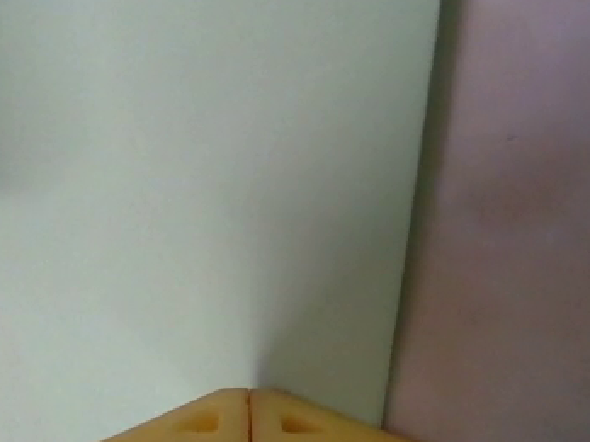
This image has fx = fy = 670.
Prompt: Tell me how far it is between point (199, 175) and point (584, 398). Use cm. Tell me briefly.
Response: Just about 5.4 cm.

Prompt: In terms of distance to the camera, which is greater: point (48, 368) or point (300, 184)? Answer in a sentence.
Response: Point (48, 368) is the farther one.

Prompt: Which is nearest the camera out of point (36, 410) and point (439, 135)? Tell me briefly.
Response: point (439, 135)

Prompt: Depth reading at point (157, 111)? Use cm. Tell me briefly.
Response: 9.6 cm, roughly.

